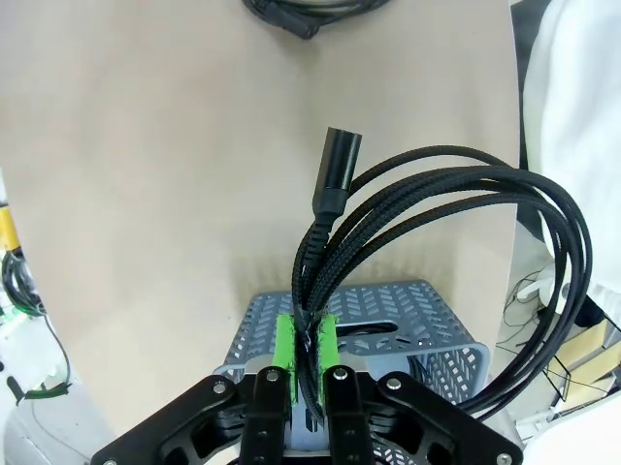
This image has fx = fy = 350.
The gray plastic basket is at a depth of 307 mm.
